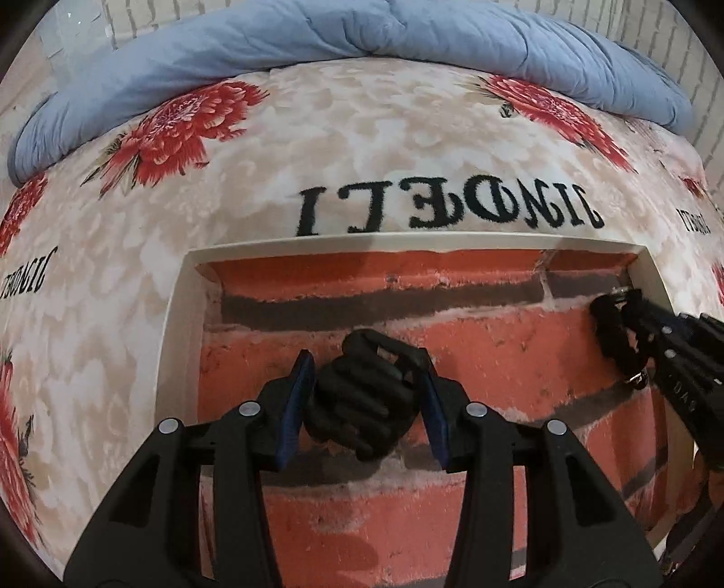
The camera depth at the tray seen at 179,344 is 11.0 cm.
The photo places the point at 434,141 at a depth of 21.9 cm.
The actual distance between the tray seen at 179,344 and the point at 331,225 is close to 11.2 cm.
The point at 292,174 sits 19.6 cm from the camera.
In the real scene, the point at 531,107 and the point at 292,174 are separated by 36.9 cm, point to point.
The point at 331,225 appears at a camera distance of 17.2 cm.
